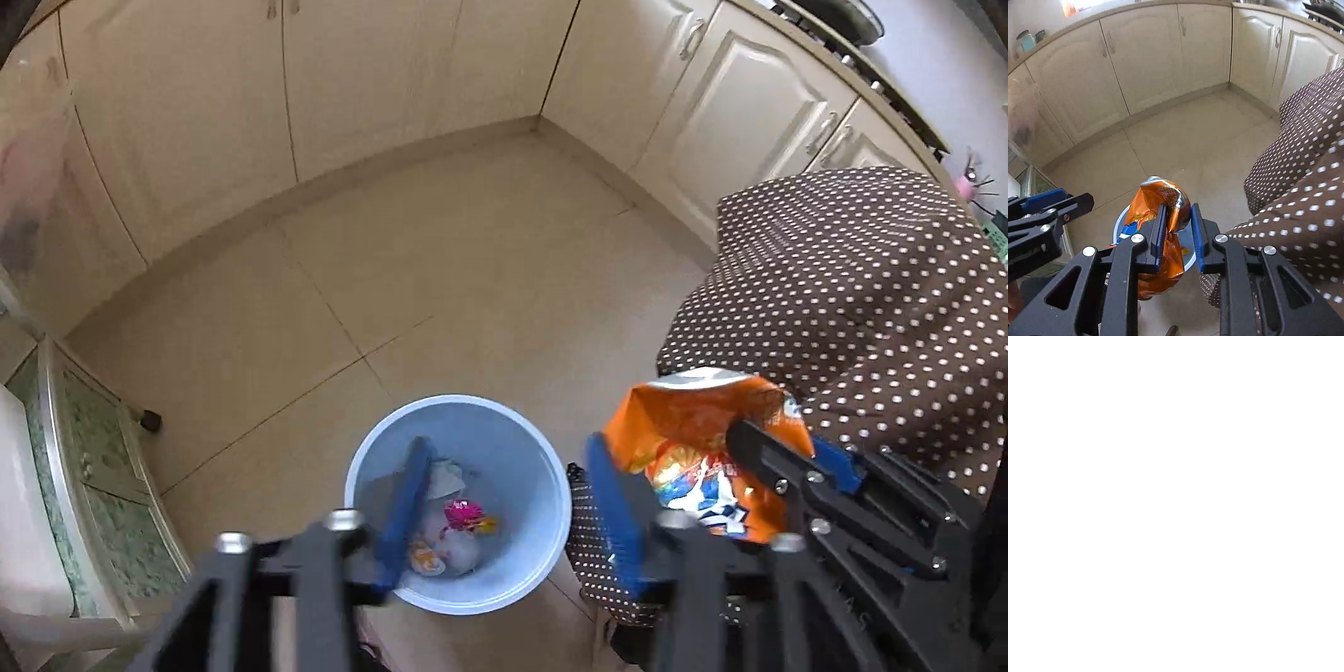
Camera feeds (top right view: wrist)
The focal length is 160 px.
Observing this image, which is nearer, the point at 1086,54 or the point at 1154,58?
the point at 1086,54

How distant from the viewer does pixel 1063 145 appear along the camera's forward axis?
0.857m

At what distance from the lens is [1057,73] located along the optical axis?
0.537 metres

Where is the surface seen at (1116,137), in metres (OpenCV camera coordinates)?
(-0.395, -0.201, 1.000)

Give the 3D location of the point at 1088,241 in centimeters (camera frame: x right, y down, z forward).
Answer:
(-43.0, 35.8, 63.8)

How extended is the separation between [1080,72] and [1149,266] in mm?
914

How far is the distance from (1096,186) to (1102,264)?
0.852m

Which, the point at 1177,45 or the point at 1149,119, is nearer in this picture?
the point at 1177,45

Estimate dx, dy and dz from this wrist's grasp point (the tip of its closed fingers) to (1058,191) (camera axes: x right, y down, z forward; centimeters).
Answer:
(-13.5, -1.2, 1.5)

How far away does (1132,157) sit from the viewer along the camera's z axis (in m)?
0.893

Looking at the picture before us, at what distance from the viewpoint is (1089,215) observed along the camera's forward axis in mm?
717

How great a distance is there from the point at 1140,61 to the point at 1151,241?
94.4 centimetres

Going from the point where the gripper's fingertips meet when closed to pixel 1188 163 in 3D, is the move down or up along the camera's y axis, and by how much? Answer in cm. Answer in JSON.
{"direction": "up", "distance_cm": 6.1}

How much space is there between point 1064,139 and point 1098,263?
3.461 ft

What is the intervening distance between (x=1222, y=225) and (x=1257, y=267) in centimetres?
62.8

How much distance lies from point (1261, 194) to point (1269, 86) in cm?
97.2

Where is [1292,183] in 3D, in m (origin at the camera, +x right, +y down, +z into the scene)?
(0.148, 0.020, 0.164)

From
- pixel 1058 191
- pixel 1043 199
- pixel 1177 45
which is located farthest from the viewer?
pixel 1177 45

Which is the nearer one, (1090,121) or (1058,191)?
(1058,191)

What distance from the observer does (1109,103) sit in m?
0.850

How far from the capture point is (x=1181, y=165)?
32.67 inches

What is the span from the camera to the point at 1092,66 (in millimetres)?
626

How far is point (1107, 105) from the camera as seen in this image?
0.857 m

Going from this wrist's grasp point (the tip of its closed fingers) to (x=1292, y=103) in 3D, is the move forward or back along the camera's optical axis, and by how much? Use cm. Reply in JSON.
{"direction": "forward", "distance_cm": 13.2}

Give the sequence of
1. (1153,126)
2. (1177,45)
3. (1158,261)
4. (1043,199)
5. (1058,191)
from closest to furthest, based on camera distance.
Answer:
(1158,261) < (1043,199) < (1058,191) < (1177,45) < (1153,126)

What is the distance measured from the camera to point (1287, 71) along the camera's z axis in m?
0.640

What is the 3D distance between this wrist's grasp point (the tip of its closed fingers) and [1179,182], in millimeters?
648
